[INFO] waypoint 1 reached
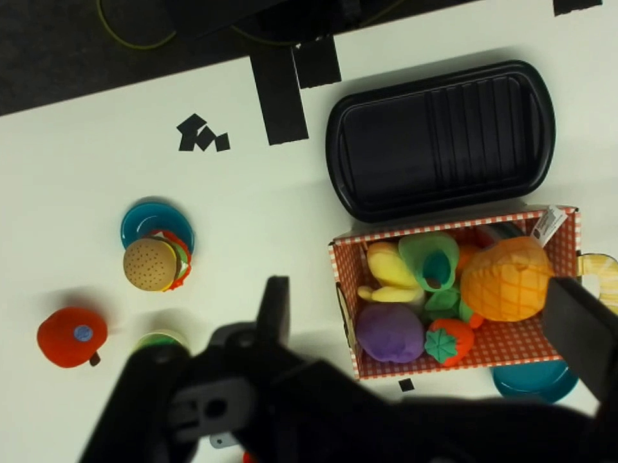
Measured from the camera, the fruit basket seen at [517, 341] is 0.553 m away.
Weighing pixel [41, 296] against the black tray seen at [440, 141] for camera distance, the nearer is the black tray seen at [440, 141].
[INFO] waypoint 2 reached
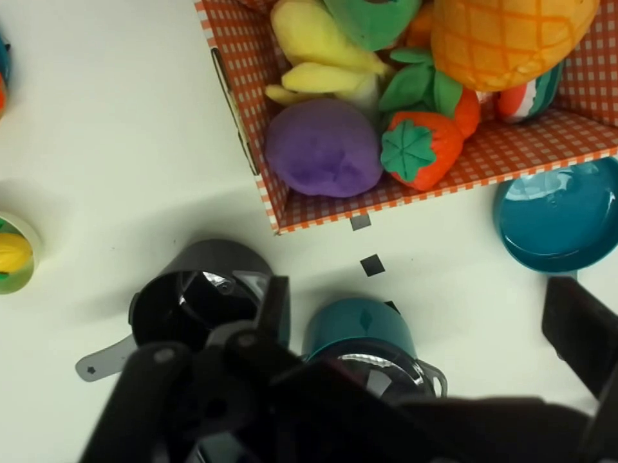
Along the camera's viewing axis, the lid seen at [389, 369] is 0.389 m out.
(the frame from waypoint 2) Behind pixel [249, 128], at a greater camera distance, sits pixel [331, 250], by 0.137 m.
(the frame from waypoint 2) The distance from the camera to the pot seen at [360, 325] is 0.406 m.
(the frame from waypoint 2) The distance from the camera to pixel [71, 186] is 0.438 m.
